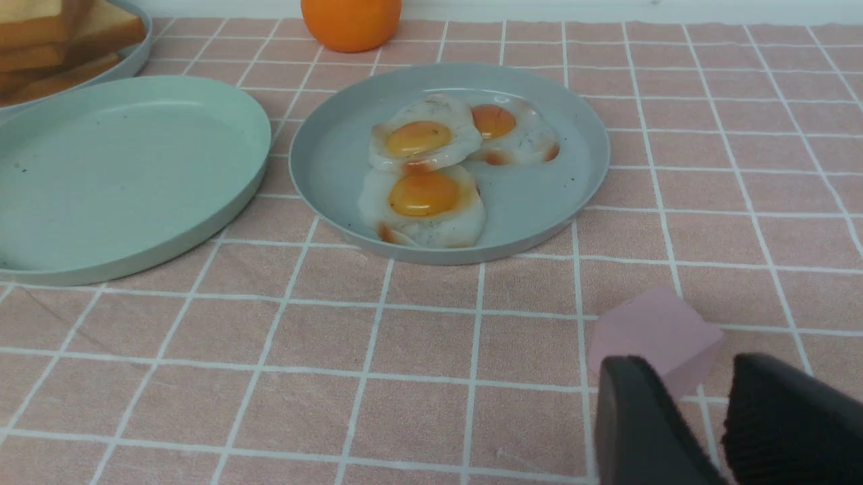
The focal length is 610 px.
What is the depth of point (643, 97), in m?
0.425
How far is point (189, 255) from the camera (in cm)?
32.9
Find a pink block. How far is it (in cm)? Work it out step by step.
Pixel: (655, 329)
Opposite edges: (598, 320), (715, 356)
Apparent size = √((715 − 598)² + (356 − 320)²) = 122 px
Real size ≈ 4.6 cm
Distance from the camera = focal length × real size / apparent size = 610 × 4.6 / 122 = 23.0 cm
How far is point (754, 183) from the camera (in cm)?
35.5
